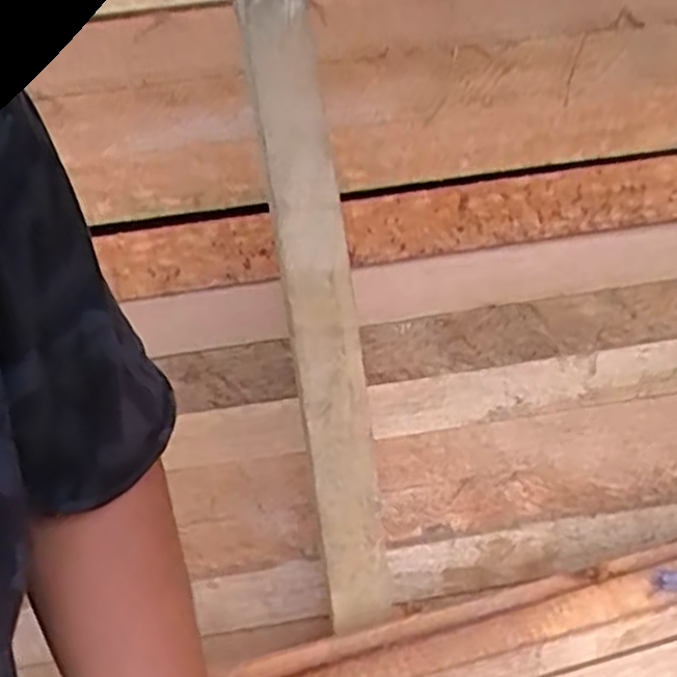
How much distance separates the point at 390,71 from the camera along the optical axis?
0.712 metres

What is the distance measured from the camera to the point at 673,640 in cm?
55.6

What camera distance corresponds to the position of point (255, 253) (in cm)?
69.9

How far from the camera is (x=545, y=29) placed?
0.752 metres

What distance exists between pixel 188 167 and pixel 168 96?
0.203ft

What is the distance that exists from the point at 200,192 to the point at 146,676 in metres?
0.443

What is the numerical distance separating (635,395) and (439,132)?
30.6cm

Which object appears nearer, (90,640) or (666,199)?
(90,640)

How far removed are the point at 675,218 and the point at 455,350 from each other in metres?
0.239

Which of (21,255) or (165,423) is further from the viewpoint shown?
(165,423)

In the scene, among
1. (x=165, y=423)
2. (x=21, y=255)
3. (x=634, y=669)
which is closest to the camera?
(x=21, y=255)

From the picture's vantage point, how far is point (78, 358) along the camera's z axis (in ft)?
1.127

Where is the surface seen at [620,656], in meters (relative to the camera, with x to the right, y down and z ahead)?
(0.197, 0.222, 0.556)

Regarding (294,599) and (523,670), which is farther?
(294,599)

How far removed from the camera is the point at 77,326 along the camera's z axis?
33.4cm

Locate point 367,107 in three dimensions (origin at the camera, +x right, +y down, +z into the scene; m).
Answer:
(0.026, -0.206, 0.711)

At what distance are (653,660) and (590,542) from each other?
0.202 m

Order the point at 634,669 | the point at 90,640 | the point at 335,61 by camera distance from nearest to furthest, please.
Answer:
the point at 90,640
the point at 634,669
the point at 335,61

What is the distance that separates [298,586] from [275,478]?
101mm

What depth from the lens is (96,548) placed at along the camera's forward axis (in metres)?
0.373

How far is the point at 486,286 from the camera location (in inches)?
28.32

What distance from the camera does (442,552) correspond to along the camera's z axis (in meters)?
0.748

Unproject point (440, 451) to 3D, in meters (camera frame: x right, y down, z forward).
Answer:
(0.096, 0.106, 0.748)
